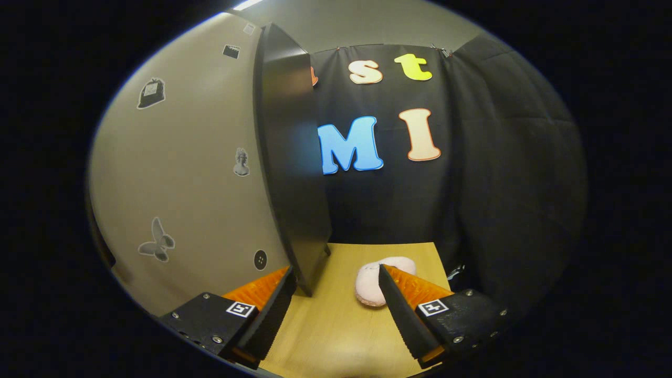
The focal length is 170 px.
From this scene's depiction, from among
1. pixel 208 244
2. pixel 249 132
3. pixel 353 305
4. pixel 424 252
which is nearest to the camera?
pixel 208 244

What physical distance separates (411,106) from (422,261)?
0.777m

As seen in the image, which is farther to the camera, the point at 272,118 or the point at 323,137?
the point at 323,137

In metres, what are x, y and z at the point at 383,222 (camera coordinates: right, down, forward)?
(0.220, 0.159, 0.760)

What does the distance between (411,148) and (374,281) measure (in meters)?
0.628

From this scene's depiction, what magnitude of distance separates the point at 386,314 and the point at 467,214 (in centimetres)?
60.0

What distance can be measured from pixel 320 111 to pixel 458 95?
2.461 feet

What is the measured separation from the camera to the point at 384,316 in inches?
12.55

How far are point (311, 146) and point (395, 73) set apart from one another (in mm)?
717

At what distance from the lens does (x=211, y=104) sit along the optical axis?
153 millimetres

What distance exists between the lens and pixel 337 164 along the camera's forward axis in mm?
778

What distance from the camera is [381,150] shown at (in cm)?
72.2

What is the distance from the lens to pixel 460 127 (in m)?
0.583

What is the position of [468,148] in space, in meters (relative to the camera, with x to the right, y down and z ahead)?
(0.603, -0.234, 0.569)

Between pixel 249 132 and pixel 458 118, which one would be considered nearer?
pixel 249 132

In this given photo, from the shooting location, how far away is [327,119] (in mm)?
772

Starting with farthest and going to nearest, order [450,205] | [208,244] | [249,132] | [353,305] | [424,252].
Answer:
[450,205]
[424,252]
[353,305]
[249,132]
[208,244]

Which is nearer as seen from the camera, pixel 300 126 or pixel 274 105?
pixel 274 105

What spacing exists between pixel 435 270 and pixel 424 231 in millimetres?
294

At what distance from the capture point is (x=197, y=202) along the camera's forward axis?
151mm

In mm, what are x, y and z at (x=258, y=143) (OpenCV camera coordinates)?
(-143, -102, 267)

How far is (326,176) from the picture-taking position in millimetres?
800

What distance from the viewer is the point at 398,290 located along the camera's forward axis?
0.093 metres
